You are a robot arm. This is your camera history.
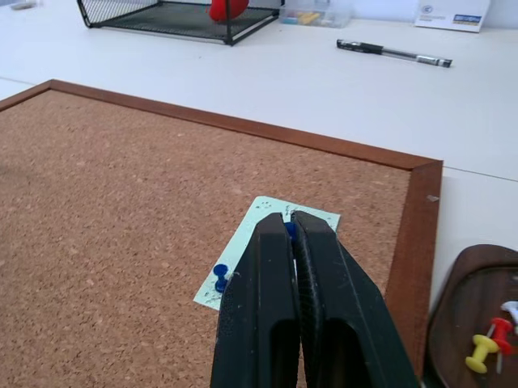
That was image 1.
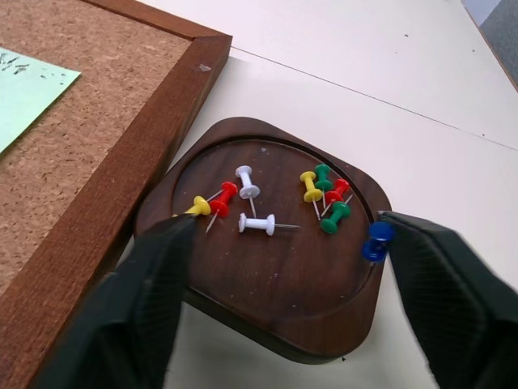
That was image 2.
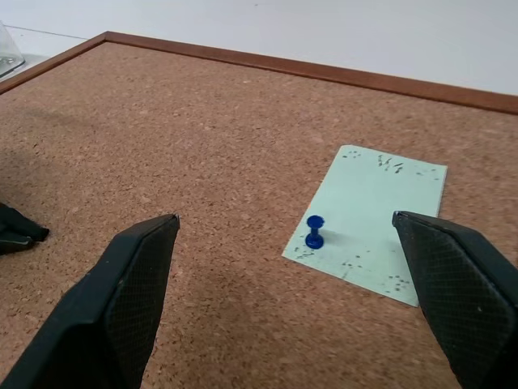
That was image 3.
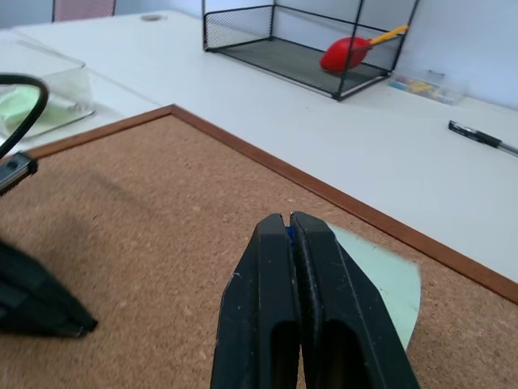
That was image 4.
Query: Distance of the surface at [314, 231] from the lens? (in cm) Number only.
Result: 7.9
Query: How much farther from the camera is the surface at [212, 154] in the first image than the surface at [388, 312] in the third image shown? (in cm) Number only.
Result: 12.4
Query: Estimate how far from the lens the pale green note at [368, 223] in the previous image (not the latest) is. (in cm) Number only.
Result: 13.3
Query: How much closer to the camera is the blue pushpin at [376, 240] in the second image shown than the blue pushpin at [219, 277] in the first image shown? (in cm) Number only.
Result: 4.0
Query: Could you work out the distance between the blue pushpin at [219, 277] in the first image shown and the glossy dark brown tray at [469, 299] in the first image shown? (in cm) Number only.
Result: 11.2
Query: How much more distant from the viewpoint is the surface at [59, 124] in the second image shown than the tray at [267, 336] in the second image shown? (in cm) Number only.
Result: 2.3
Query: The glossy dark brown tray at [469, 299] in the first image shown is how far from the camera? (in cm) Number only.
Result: 14.0
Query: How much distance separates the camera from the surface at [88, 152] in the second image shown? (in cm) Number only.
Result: 11.8
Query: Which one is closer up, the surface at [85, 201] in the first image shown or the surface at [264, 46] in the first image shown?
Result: surface at [85, 201] in the first image shown
